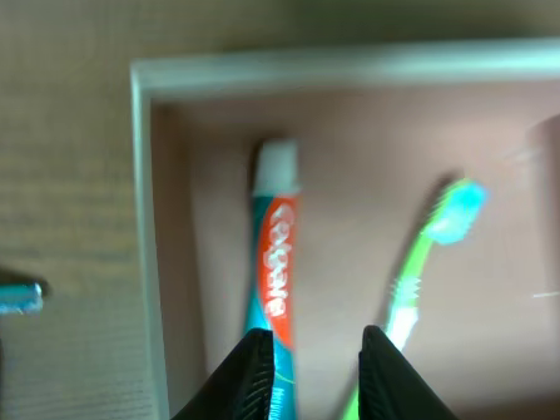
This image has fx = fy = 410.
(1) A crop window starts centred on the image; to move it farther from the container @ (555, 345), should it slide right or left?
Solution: Left.
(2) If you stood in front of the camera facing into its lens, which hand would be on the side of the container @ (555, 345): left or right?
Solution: Left.
